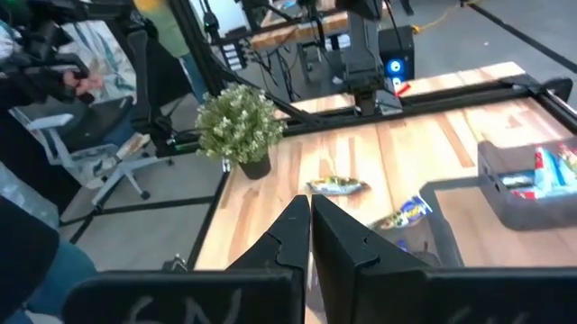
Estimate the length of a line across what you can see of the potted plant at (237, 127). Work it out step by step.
True size ≈ 17.3 cm
Edges: (199, 114), (278, 142)
Size in pixels = √((278 - 199)² + (142 - 114)²) = 84 px
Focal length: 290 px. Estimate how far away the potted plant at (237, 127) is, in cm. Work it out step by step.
Distance from the camera = focal length · true size / size in pixels = 290 · 17.3 / 84 = 59.7 cm
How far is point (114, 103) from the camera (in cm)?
224.0
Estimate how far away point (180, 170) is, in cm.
237.3
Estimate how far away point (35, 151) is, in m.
2.183
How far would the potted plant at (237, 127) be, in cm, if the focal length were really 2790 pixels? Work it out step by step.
Distance from the camera = focal length · true size / size in pixels = 2790 · 17.3 / 84 = 574.6 cm
